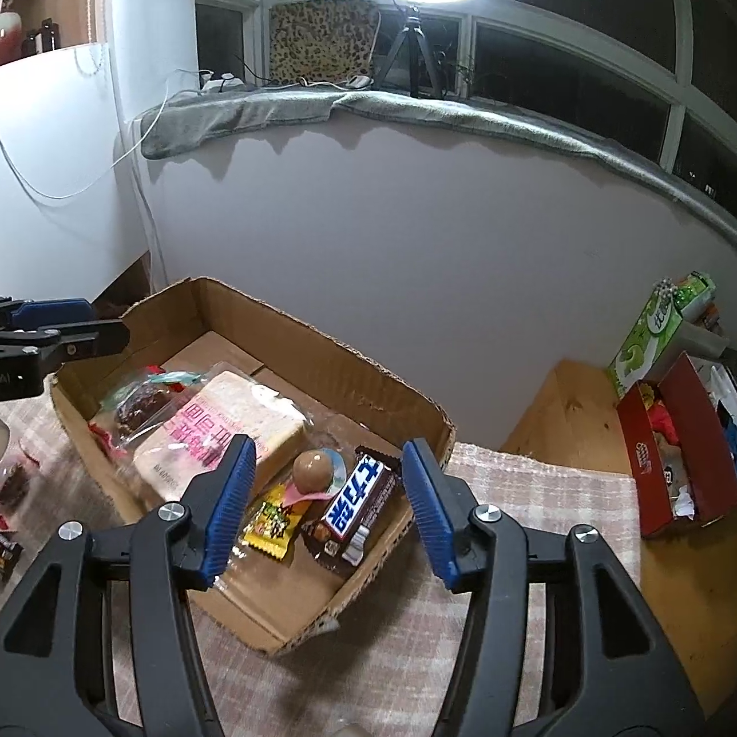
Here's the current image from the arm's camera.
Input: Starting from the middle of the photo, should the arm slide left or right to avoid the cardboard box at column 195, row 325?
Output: right
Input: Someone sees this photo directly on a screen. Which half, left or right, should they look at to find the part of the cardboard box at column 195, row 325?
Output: left
